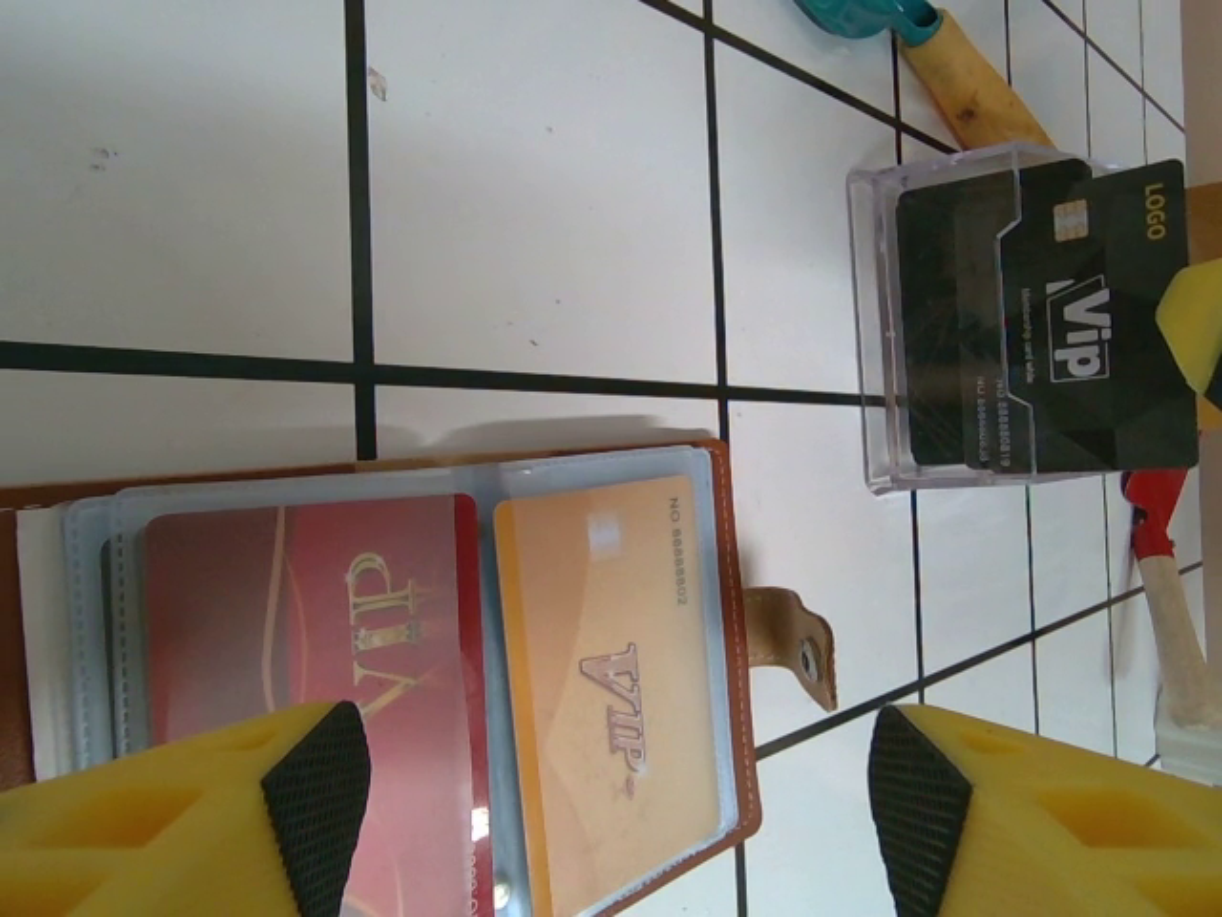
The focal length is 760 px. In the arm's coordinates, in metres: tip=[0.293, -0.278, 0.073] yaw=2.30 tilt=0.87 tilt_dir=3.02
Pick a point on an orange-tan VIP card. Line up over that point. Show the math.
Orange-tan VIP card: at (611, 650)
Spot straight below the gripper: (422, 673)
Gap right in the image ≈ 0.043 m
Gap up in the image ≈ -0.001 m
Image right, in the arm's axes = (cos(yaw), sin(yaw)) = (cos(2.30), sin(2.30)) = (-0.666, 0.746)
Image up, in the arm's axes = (-sin(yaw), cos(yaw)) = (-0.746, -0.666)
Move = gap right × image right + gap up × image up = 0.043 × (-0.666, 0.746) + (-0.001) × (-0.746, -0.666) = (-0.028, 0.033) m
New position = tip + move = (0.293, -0.278) + (-0.028, 0.033) = (0.265, -0.245) m
Length of the move = √((-0.028)² + 0.033²) = 0.043 m
Already lined up (within 0.02 m)? 0.043 ≥ 0.02, so no
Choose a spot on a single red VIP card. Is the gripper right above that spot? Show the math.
Single red VIP card: at (316, 593)
Spot straight below the gripper: (422, 673)
Gap right in the image ≈ -0.019 m
Gap up in the image ≈ 0.016 m
Image right, in the arm's axes = (cos(yaw), sin(yaw)) = (cos(2.30), sin(2.30)) = (-0.666, 0.746)
Image up, in the arm's axes = (-sin(yaw), cos(yaw)) = (-0.746, -0.666)
Move = gap right × image right + gap up × image up = -0.019 × (-0.666, 0.746) + 0.016 × (-0.746, -0.666) = (0.001, -0.025) m
New position = tip + move = (0.293, -0.278) + (0.001, -0.025) = (0.294, -0.303) m
Length of the move = √(0.001² + (-0.025)²) = 0.025 m
Lined up (within 0.02 m)? 0.025 ≥ 0.02, so no
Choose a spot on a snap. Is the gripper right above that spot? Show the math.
Snap: at (793, 640)
Spot straight below the gripper: (422, 673)
Gap right in the image ≈ 0.099 m
Gap up in the image ≈ -0.004 m
Image right, in the arm's axes = (cos(yaw), sin(yaw)) = (cos(2.30), sin(2.30)) = (-0.666, 0.746)
Image up, in the arm's axes = (-sin(yaw), cos(yaw)) = (-0.746, -0.666)
Move = gap right × image right + gap up × image up = 0.099 × (-0.666, 0.746) + (-0.004) × (-0.746, -0.666) = (-0.063, 0.077) m
New position = tip + move = (0.293, -0.278) + (-0.063, 0.077) = (0.230, -0.201) m
Length of the move = √((-0.063)² + 0.077²) = 0.099 m
Lined up (within 0.02 m)? 0.099 ≥ 0.02, so no
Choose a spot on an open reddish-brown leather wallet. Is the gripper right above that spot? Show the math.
Open reddish-brown leather wallet: at (730, 574)
Spot straight below the gripper: (422, 673)
Gap right in the image ≈ 0.086 m
Gap up in the image ≈ 0.013 m
Image right, in the arm's axes = (cos(yaw), sin(yaw)) = (cos(2.30), sin(2.30)) = (-0.666, 0.746)
Image up, in the arm's axes = (-sin(yaw), cos(yaw)) = (-0.746, -0.666)
Move = gap right × image right + gap up × image up = 0.086 × (-0.666, 0.746) + 0.013 × (-0.746, -0.666) = (-0.067, 0.055) m
New position = tip + move = (0.293, -0.278) + (-0.067, 0.055) = (0.226, -0.223) m
Length of the move = √((-0.067)² + 0.055²) = 0.087 m
Lined up (within 0.02 m)? 0.087 ≥ 0.02, so no
